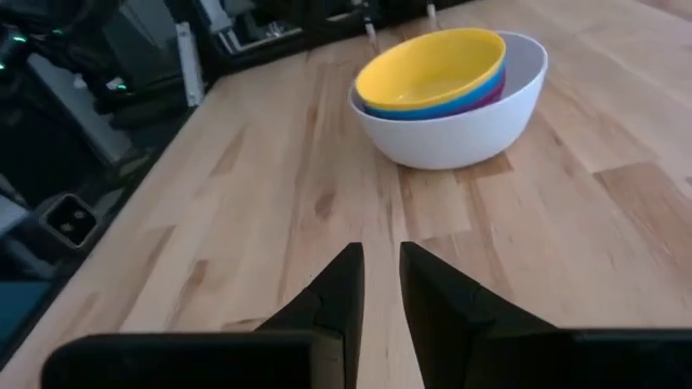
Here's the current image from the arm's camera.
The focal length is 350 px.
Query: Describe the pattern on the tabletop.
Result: It has a wood grain with pale planks and some darker brown patches and streaks.
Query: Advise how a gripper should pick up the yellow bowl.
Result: Pinch its rim gently with one finger inside and one outside, then lift straight up.
Query: Need depth of the white bowl at [465, 123] from the camera.
Result: About 9.8 inches.
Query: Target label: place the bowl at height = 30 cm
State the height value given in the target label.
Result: 30 cm
Query: The spot at pixel [254, 173]: less than 7 inches from camera?
Result: Nope.
Query: Quick check: how far is the white bowl at [465, 123] from the spot at pixel [178, 62]?
Result: About 28.5 inches.
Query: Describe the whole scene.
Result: A stack of colourful bowls sits inside a larger bowl on a light wooden table. Black gripper fingers reach in from the bottom edge, and dark equipment is visible beyond the table on the left.
